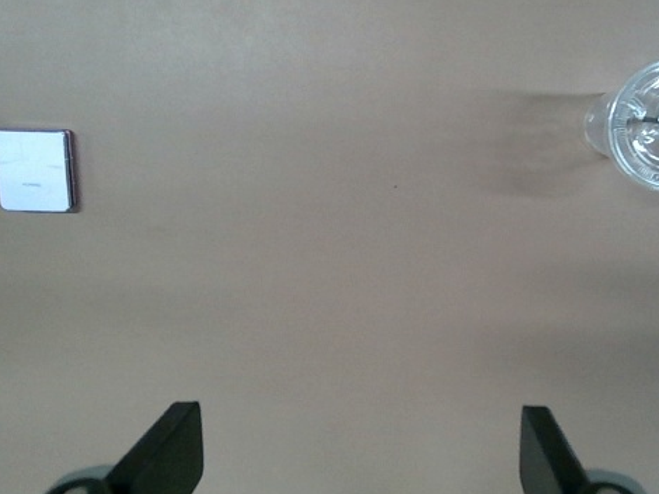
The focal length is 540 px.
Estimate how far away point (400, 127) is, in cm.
55.3
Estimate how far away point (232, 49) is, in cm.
54.8
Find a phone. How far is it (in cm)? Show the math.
Position in the image: (35, 171)
Edges: (34, 129), (34, 212)
Size in pixels = 212 - 129 = 83 px
Actual size ≈ 8.7 cm
Distance = focal length · actual size / size in pixels = 540 · 8.7 / 83 = 56.6 cm
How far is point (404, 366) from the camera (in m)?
0.599
